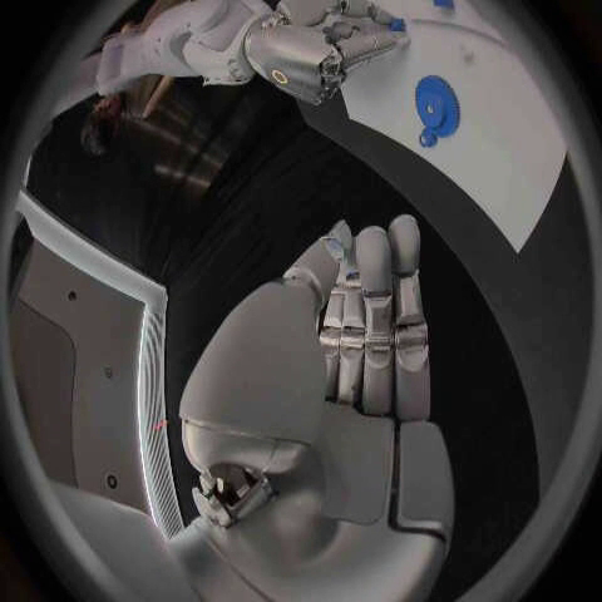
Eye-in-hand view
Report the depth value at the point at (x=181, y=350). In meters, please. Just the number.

0.931

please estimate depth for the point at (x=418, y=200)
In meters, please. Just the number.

0.274

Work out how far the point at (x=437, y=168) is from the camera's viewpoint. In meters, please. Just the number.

0.181

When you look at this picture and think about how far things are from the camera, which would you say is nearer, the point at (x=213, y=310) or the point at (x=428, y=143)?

point at (x=428, y=143)

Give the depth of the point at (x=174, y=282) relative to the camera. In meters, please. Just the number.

1.180

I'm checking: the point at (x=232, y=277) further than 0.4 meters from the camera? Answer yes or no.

Yes.

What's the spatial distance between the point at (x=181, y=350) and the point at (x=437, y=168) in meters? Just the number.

1.316

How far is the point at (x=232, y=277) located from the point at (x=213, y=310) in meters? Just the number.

0.183

